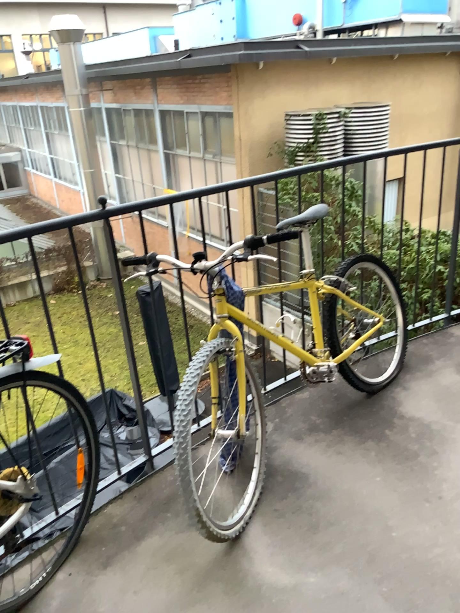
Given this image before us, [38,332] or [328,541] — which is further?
[38,332]

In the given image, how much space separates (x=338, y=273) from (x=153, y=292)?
0.94 metres

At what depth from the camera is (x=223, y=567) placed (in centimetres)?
154

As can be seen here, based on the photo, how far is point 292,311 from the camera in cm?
225

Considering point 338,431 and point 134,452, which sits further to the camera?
point 338,431

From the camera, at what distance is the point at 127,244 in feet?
5.53

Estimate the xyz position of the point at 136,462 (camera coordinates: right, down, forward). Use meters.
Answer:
(-0.34, 0.60, 1.89)

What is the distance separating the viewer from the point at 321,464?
6.27ft

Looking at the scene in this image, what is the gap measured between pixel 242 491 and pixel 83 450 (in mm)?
544

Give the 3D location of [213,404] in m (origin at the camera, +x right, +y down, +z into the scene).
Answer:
(-0.06, 0.37, 1.79)

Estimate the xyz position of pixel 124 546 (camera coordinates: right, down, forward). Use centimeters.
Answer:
(-33, 79, 163)

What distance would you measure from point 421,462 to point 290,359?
0.68m

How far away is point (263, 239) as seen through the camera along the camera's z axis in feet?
5.18

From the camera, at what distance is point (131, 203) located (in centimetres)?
161

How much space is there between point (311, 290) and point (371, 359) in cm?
61

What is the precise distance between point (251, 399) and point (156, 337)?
0.43 m

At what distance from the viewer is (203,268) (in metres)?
1.68

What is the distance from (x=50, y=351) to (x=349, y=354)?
1197 millimetres

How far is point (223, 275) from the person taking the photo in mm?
1724

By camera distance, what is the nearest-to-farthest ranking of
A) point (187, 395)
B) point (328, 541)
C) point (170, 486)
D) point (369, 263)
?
point (187, 395) → point (328, 541) → point (170, 486) → point (369, 263)

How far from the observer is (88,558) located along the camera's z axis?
1600 millimetres

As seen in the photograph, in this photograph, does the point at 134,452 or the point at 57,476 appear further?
the point at 134,452

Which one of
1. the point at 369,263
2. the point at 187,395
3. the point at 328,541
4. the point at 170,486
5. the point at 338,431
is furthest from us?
the point at 369,263
